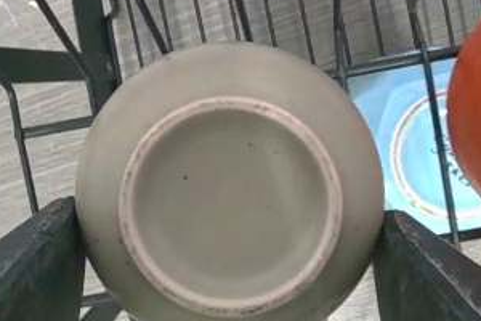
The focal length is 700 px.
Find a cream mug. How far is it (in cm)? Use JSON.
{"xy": [226, 185], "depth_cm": 12.7}
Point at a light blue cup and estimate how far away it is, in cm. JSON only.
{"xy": [387, 92], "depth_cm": 25.4}
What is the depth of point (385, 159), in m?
0.250
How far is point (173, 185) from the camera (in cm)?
12.8
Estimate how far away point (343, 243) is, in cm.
12.9
